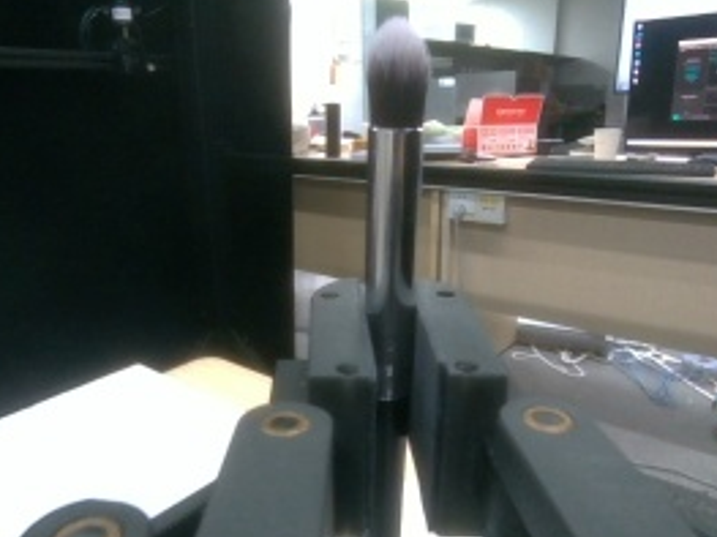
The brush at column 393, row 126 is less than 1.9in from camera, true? No.
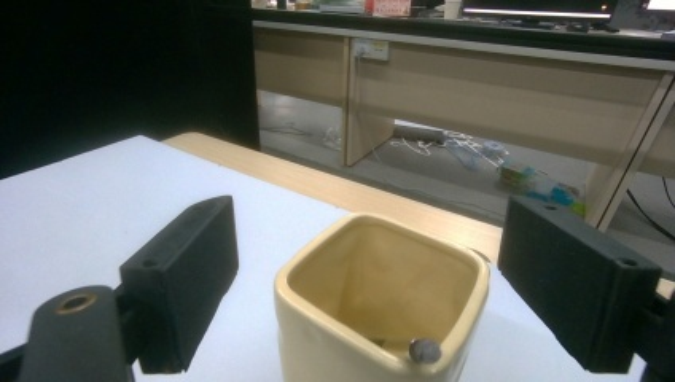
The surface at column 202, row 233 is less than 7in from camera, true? Yes.
